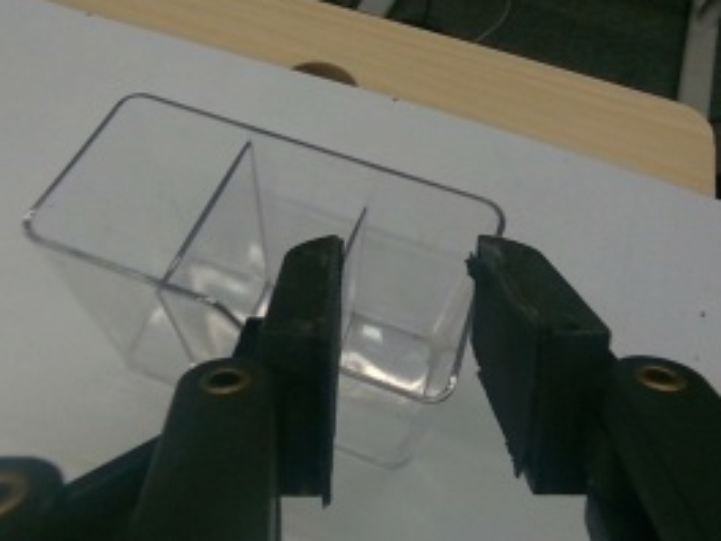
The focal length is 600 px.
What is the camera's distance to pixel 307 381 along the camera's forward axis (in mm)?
75

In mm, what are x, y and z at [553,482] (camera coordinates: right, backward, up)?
(25, -78, -28)

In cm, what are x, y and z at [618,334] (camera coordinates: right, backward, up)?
(11.9, -27.6, -3.0)

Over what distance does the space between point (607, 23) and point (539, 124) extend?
1.26 meters

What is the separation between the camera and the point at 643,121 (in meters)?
0.38

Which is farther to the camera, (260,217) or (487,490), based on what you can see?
(487,490)

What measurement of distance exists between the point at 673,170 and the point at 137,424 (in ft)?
1.09

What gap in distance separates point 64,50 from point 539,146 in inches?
11.15

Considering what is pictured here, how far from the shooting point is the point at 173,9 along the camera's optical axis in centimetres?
40.3

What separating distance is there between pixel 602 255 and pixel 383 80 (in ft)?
0.59

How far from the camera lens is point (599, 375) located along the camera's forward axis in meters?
0.07

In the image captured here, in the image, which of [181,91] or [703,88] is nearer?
[181,91]

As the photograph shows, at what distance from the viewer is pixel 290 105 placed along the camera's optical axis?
0.33 metres

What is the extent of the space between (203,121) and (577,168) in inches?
8.60

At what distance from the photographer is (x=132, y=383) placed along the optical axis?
248 millimetres

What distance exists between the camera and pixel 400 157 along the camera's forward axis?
320 millimetres

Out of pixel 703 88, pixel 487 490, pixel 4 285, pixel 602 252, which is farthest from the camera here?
pixel 703 88

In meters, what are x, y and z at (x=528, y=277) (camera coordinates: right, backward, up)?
(0.025, -0.087, -0.001)

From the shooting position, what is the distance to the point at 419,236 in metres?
0.20

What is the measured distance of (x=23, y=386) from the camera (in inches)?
9.59

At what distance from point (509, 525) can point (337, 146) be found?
0.659ft

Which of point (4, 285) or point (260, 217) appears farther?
point (4, 285)

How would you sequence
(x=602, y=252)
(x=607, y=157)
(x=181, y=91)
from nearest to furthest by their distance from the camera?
1. (x=602, y=252)
2. (x=181, y=91)
3. (x=607, y=157)
